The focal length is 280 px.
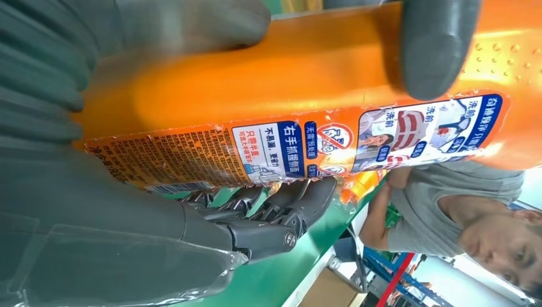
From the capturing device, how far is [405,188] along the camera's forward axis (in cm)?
83.0

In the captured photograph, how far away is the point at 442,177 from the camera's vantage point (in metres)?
0.74

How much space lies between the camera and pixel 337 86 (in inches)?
3.97
